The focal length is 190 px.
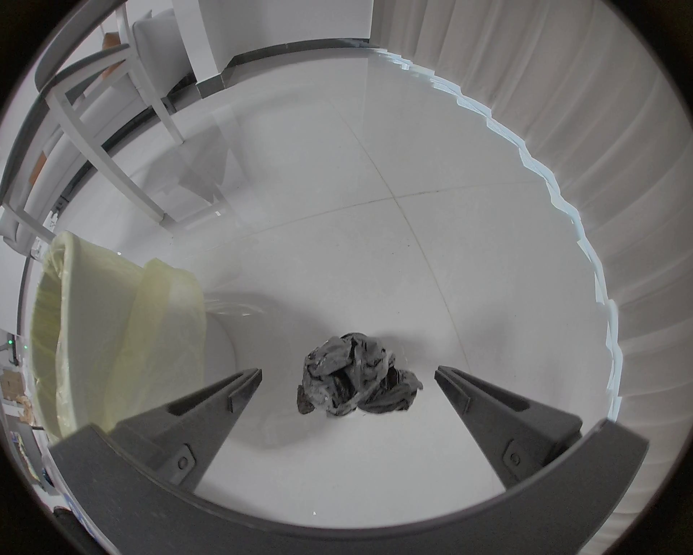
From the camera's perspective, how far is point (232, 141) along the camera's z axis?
0.416 meters

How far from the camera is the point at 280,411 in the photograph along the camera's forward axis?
0.231m

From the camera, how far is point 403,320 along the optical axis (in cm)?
27.9

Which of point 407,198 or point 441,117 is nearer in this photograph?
point 407,198

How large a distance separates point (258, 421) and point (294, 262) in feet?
0.842

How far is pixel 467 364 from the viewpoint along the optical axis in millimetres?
258

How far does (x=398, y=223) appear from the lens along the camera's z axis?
0.333m

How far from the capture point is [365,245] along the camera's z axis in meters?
0.317

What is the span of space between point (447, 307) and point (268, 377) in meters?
0.302

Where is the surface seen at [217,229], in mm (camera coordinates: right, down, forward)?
(-257, -96, 321)

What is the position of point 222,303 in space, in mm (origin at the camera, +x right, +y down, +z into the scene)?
(-207, 41, 277)

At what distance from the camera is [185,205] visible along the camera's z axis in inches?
13.47

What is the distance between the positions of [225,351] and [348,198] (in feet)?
1.134

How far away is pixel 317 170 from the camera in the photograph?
37.2cm

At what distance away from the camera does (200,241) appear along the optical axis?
1.024 feet

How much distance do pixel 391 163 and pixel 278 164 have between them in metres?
0.261

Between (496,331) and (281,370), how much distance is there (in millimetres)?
369

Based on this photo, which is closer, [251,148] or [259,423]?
[259,423]

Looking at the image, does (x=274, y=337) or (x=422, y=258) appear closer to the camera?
(x=274, y=337)

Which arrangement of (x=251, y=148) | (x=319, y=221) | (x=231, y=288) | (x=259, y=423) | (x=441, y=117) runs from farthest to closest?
(x=441, y=117), (x=251, y=148), (x=319, y=221), (x=231, y=288), (x=259, y=423)

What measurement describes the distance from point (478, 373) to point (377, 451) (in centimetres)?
20.4

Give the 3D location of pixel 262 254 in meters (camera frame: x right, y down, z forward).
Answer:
(-0.146, -0.041, 0.306)

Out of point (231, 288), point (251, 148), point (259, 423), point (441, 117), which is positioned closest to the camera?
point (259, 423)
